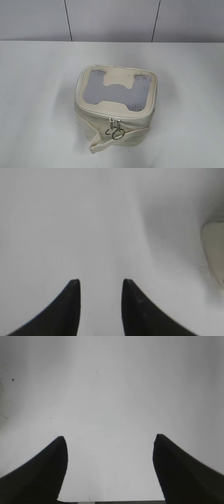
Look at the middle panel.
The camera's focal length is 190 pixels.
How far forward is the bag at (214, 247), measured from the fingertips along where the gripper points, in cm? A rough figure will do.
About 22cm.

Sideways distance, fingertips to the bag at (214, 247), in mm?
200mm to the right.

